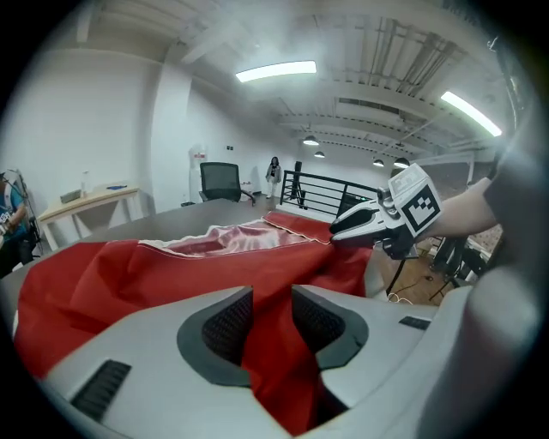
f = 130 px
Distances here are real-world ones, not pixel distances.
The Euclidean distance from pixel 244,113 to pixel 277,146 measures 2.09 m.
The distance from the camera to pixel 180,132 is 1.63 m.
In this image, the depth of pixel 329,108 is roughly 2.84 m.
Along the camera's viewing axis, pixel 305,141 is 3.70 m out.
The camera sees pixel 185,219 at a depth of 0.46 m.
The z-distance from the camera to pixel 244,113 is 2.81 m.
